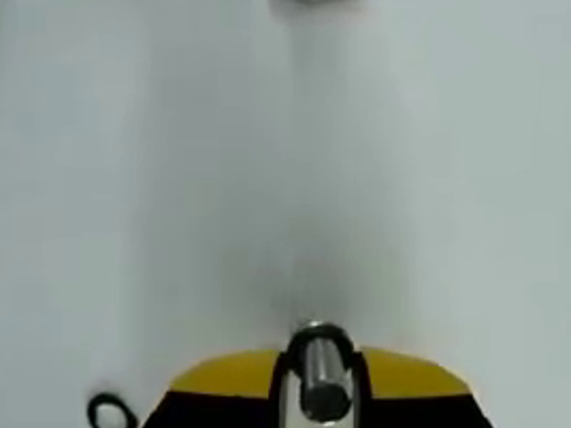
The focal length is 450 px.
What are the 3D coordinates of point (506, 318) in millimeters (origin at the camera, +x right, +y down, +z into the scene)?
(69, 35, 130)

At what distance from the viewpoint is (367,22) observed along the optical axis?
14.5cm

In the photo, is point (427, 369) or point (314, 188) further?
point (314, 188)

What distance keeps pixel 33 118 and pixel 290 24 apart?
102 mm

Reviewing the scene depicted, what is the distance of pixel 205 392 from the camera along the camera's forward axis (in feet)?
0.277

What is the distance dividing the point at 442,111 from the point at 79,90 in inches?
5.01

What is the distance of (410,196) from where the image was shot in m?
0.137

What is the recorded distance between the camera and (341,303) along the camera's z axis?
13.4cm

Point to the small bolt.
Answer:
(322, 384)

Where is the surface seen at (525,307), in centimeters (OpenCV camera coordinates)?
(7.6, 3.2, 13.0)

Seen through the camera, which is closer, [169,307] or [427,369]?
[427,369]

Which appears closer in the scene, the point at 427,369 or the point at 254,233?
the point at 427,369

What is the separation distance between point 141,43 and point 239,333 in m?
0.105

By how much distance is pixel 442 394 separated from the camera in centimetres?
8.3

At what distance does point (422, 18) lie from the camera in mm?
144

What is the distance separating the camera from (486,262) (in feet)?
0.435

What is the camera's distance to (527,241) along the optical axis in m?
0.133

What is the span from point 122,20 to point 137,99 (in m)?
0.035
